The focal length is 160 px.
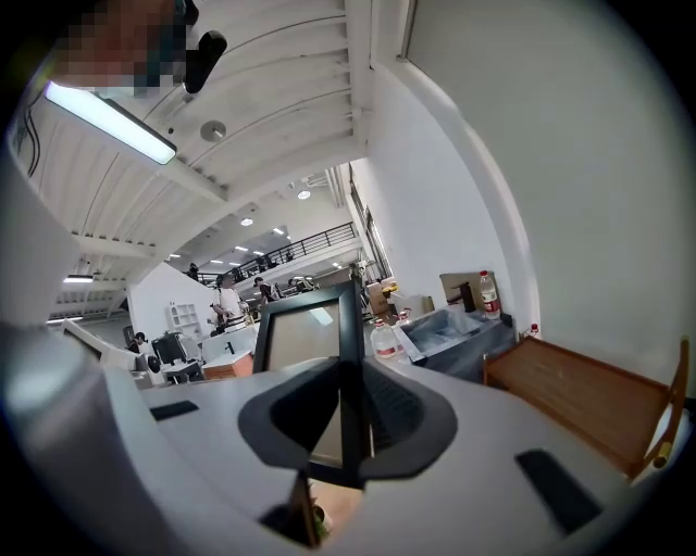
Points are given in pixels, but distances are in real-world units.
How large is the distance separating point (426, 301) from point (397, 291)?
1274mm

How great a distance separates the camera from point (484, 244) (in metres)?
0.687

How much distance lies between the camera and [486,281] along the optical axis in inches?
25.04

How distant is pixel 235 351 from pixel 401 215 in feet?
8.783

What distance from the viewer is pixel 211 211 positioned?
1763 millimetres

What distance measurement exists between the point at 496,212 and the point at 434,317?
0.734 m

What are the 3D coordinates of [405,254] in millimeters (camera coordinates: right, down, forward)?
(658, -271, 2022)

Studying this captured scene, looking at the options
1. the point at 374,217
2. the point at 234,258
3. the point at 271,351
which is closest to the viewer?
the point at 271,351

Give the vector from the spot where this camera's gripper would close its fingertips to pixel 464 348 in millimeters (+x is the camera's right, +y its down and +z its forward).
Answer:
(468, 245, 467)

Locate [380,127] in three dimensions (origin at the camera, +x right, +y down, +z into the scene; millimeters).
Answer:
(252, -1387, 1220)

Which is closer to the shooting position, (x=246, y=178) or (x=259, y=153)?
(x=259, y=153)

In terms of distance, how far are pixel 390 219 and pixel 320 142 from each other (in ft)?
4.394

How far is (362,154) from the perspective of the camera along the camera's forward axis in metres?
1.827

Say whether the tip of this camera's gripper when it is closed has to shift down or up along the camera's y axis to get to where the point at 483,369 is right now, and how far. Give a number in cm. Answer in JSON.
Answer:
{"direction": "down", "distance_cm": 36.5}

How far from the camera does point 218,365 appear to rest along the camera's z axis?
4.771 ft

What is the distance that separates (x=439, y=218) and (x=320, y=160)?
158.9cm

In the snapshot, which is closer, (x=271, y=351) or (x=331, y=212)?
(x=271, y=351)

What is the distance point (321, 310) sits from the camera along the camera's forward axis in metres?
0.136

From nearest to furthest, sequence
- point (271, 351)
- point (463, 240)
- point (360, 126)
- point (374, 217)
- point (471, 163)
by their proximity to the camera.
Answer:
point (271, 351) → point (471, 163) → point (463, 240) → point (360, 126) → point (374, 217)

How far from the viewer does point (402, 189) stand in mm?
1388

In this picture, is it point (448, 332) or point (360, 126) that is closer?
point (448, 332)

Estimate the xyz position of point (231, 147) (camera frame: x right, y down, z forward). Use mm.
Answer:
(-1280, -1357, 1228)

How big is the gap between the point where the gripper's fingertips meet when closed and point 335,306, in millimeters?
39

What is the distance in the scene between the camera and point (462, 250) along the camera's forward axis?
0.885 m

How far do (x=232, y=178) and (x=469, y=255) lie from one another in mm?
2613

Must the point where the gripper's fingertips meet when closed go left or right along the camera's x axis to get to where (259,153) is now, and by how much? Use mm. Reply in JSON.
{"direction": "left", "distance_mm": 1074}

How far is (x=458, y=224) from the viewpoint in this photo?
2.758ft
